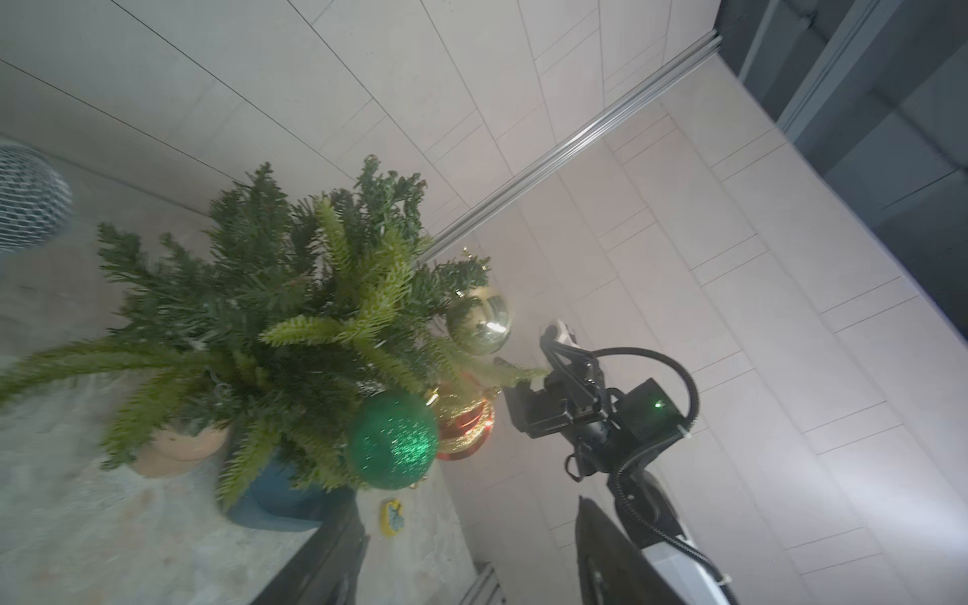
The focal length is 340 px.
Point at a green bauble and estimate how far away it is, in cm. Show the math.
Position in the image: (391, 450)
Opposite edges: (349, 440), (437, 440)
Apparent size = 437 - 349 = 88 px
Real size: about 5.0 cm
Depth = focal length * real size / apparent size = 340 * 5.0 / 88 = 19.3 cm
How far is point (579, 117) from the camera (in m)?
0.752
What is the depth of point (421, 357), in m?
0.234
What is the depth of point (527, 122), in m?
0.702
